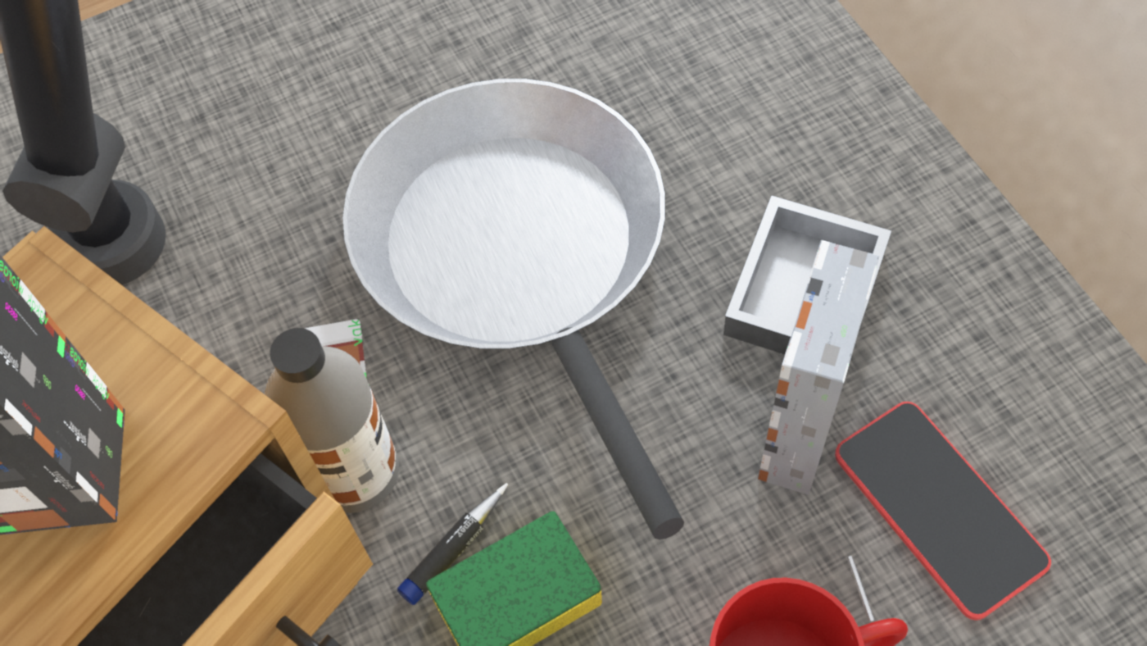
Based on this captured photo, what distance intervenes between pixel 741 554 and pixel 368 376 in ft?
0.98

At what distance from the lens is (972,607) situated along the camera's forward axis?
854mm

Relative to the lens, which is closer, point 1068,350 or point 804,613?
point 804,613

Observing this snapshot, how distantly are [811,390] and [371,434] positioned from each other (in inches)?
11.04

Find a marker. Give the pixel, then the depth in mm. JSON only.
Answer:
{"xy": [448, 548], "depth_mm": 880}

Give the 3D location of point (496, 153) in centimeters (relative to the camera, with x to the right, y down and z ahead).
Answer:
(-6.1, -13.5, 105.0)

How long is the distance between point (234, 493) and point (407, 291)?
0.834 feet

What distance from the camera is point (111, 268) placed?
0.98 m

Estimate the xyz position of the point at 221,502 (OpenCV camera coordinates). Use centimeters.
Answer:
(-21.0, 10.7, 78.3)

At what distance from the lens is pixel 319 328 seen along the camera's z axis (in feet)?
3.23

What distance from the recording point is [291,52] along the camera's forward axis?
1.11 meters

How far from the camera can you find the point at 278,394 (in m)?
0.79

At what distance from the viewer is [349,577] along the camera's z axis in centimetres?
74.2

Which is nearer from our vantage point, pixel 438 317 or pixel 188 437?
pixel 188 437

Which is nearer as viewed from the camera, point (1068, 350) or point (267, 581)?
point (267, 581)

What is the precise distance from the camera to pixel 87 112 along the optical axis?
2.830 feet

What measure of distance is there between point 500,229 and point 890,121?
0.33 metres

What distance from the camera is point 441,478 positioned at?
92.2 centimetres
